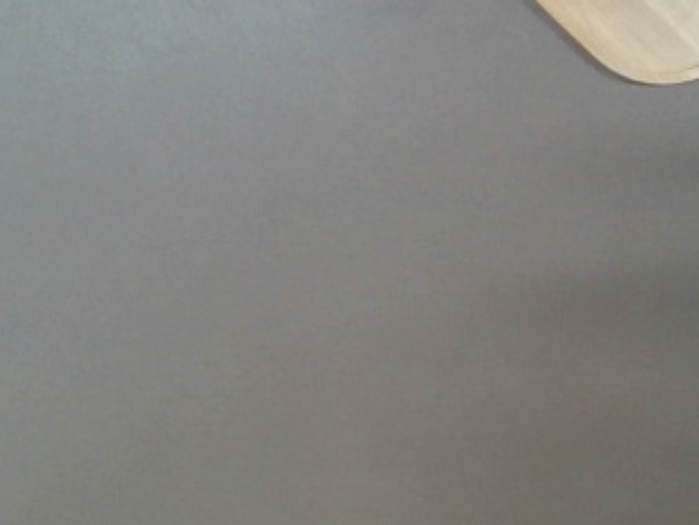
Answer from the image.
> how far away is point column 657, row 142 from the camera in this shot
0.581 m
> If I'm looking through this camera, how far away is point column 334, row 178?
0.611 m
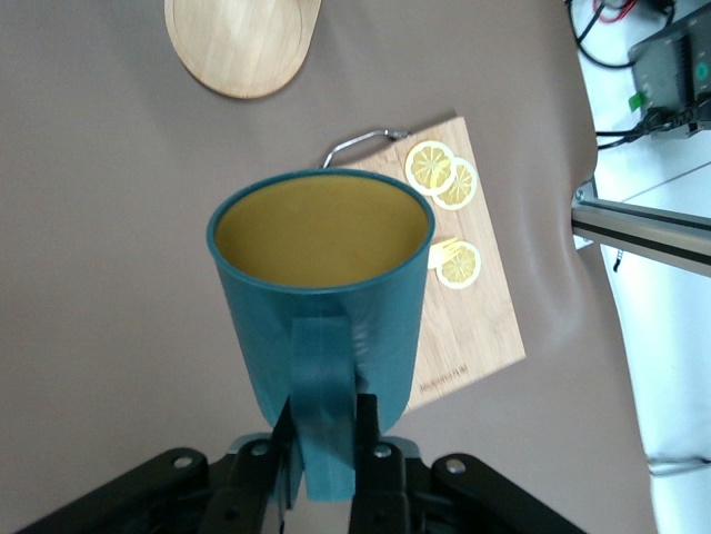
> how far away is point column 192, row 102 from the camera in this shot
0.430 m
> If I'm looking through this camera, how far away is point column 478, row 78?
0.481 m
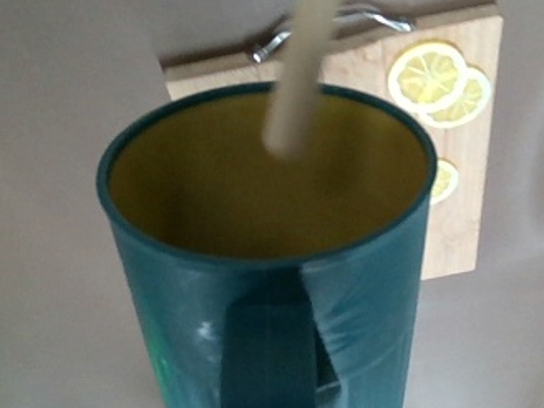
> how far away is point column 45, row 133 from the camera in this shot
0.499 m
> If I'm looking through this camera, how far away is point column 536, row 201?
0.608 m
